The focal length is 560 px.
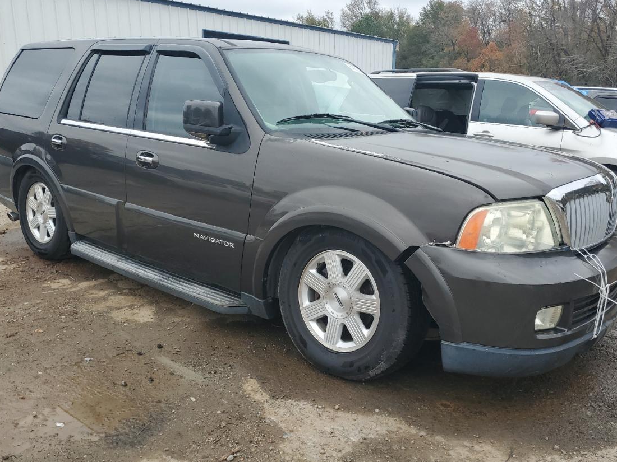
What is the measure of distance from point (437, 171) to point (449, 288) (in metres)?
0.58

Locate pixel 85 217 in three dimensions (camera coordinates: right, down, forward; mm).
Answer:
(-1741, -105, 4416)

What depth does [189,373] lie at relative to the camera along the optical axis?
3189 mm

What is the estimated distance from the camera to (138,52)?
13.6 ft

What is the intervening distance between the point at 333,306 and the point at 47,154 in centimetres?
299

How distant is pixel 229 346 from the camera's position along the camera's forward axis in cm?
354

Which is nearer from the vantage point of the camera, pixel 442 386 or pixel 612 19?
pixel 442 386

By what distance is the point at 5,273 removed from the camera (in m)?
4.86

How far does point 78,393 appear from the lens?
2.95 meters

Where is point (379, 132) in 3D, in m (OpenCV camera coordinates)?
(0.45, -0.63, 3.60)

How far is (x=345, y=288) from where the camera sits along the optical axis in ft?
9.68

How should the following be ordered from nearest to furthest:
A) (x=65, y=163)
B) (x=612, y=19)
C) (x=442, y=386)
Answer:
(x=442, y=386) → (x=65, y=163) → (x=612, y=19)

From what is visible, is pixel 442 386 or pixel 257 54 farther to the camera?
pixel 257 54

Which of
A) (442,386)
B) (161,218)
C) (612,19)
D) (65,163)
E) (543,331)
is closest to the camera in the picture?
(543,331)

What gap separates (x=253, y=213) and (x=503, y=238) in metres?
1.38

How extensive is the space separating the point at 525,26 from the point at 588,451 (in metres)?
36.9

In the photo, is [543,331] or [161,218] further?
[161,218]

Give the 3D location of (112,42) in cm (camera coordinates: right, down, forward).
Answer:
(-154, -148, 444)

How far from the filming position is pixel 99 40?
180 inches

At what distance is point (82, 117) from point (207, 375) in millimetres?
2434

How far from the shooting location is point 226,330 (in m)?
3.78

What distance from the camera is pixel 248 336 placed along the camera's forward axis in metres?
3.69

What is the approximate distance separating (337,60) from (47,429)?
327cm
